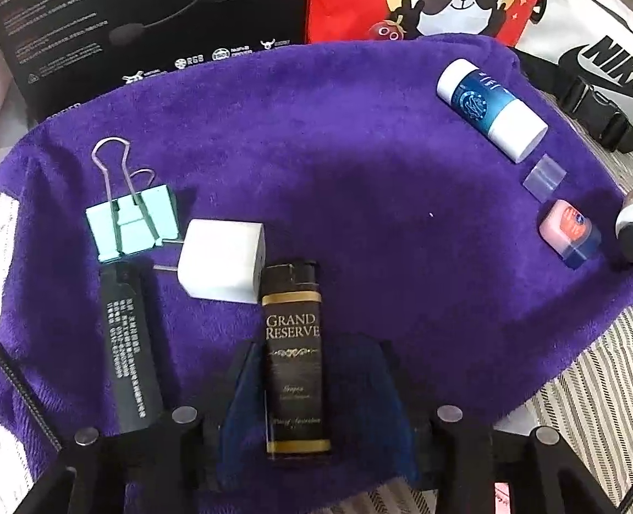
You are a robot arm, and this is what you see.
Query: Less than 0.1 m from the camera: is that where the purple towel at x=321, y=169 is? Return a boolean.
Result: false
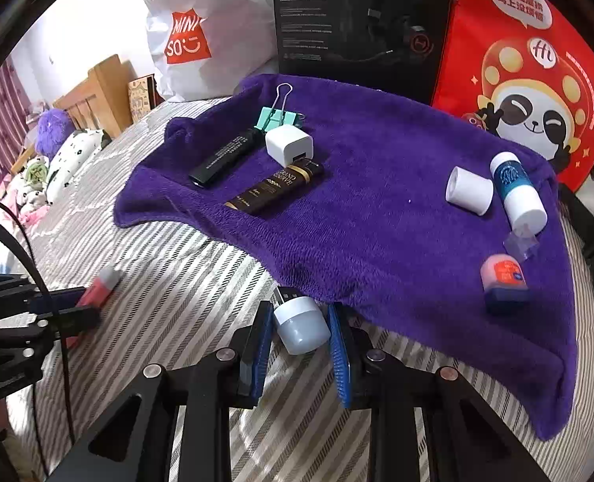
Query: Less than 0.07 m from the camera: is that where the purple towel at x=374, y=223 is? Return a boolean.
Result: false
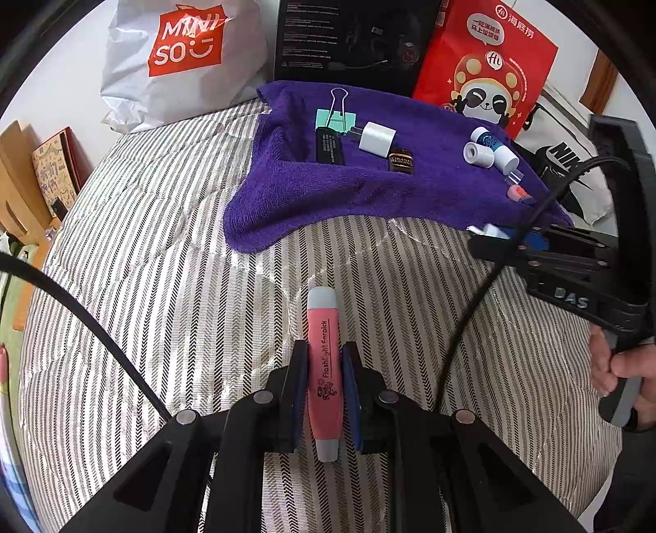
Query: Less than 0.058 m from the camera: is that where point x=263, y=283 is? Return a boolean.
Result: false
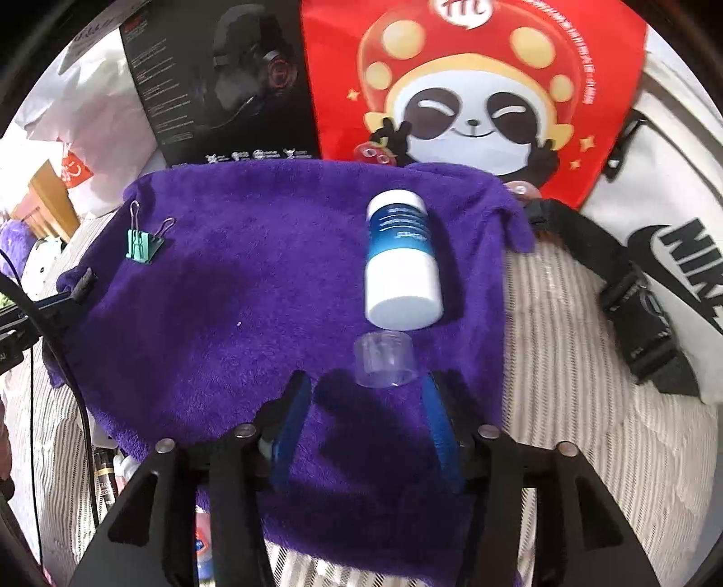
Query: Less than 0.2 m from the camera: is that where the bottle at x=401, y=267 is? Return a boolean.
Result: true
